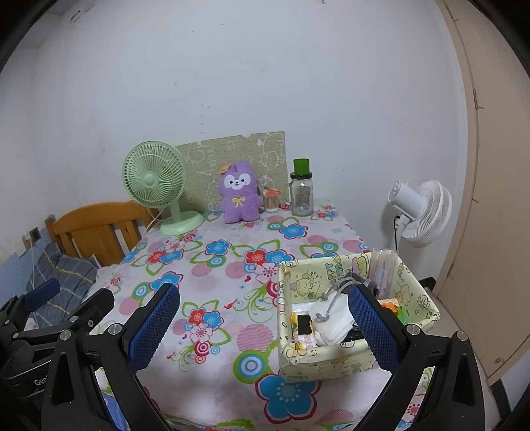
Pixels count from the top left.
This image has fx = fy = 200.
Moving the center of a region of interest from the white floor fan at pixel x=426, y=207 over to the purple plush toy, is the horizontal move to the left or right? Left
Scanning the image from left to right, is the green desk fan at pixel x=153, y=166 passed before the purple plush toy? Yes
